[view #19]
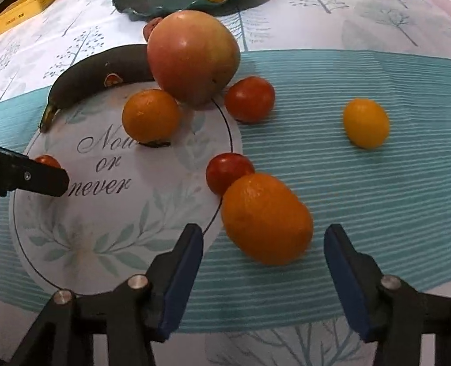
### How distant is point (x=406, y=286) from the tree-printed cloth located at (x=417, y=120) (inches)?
6.7 inches

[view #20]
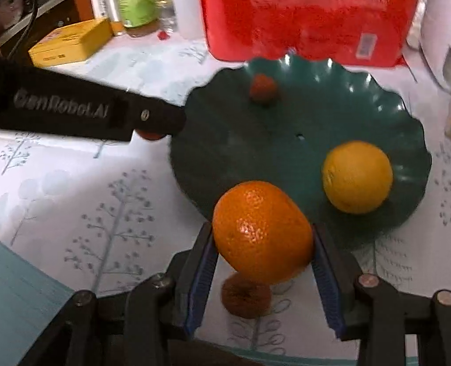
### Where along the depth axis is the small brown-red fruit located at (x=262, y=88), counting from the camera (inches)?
It's 10.3 inches away.

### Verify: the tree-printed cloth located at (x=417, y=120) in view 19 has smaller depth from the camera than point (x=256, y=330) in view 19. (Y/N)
N

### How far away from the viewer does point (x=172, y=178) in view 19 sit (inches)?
Point (x=172, y=178) in view 19 sits about 6.8 inches away.

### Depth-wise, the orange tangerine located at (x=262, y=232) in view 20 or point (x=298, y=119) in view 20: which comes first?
The orange tangerine located at (x=262, y=232) in view 20.

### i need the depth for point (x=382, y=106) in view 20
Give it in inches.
It's about 9.6 inches away.

